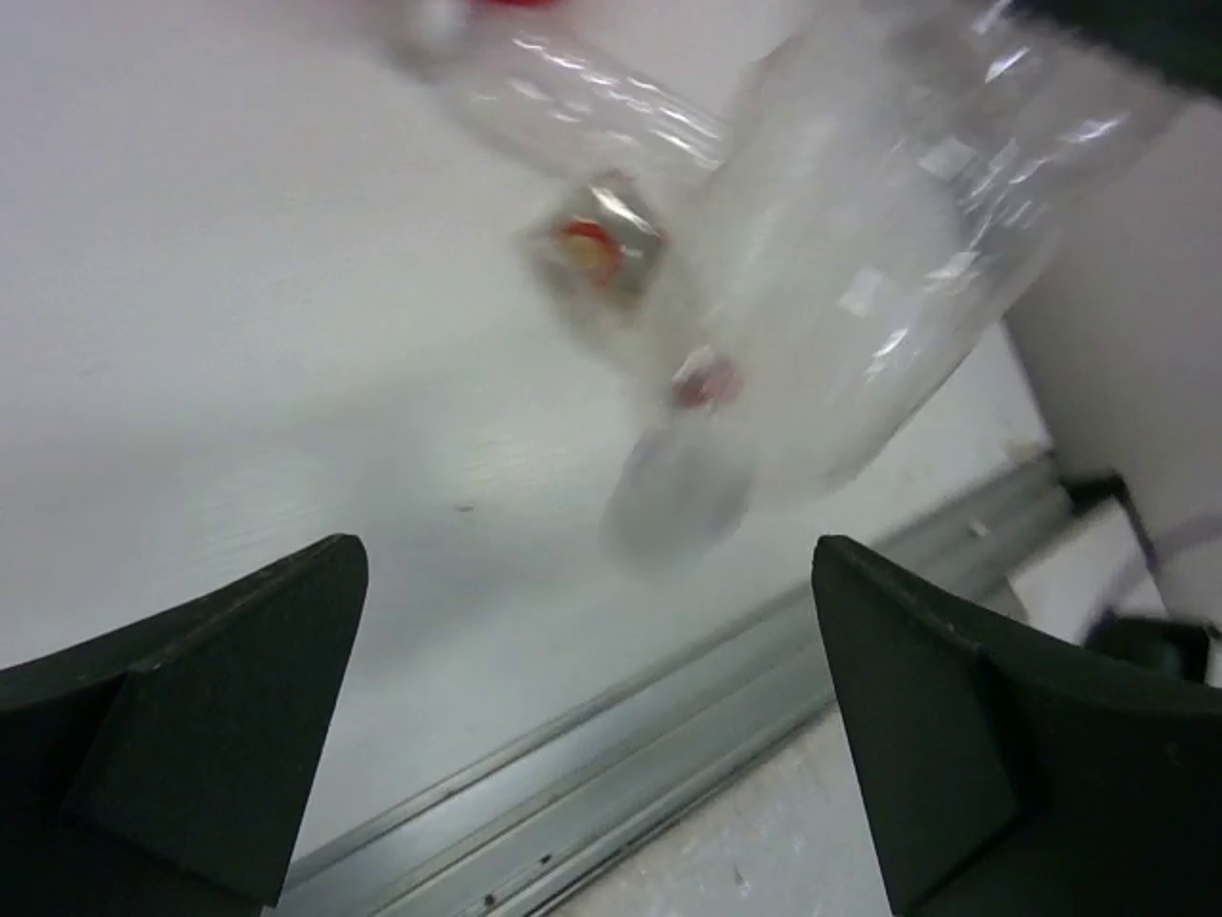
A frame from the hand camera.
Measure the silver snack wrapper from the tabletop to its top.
about 0.049m
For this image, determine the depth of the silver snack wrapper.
about 0.405m
